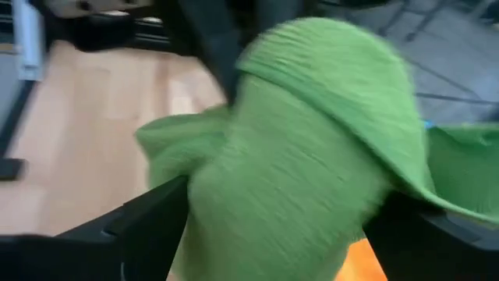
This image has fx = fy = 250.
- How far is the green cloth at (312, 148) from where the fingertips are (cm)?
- 4.2 cm
